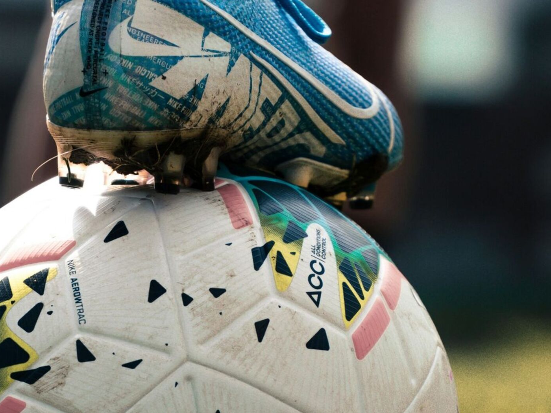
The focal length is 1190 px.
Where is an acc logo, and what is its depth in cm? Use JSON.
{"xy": [317, 266], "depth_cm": 45.7}
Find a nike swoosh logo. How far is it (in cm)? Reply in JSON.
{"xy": [152, 49], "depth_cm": 44.5}
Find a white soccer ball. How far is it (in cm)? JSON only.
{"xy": [172, 310], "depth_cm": 43.3}
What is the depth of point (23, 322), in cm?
43.7
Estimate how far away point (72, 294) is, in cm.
43.8
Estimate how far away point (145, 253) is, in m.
0.446
